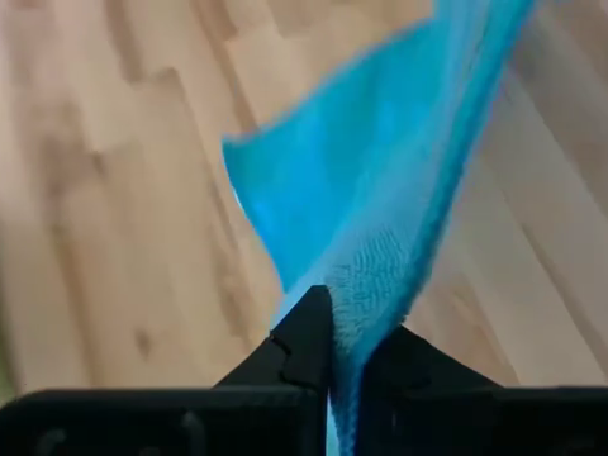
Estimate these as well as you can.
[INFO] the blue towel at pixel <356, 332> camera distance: 8.0cm
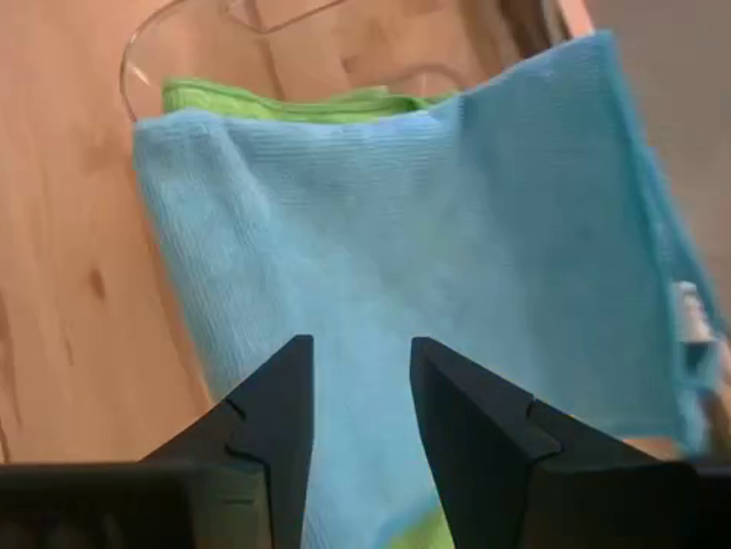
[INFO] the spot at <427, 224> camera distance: 20.4cm
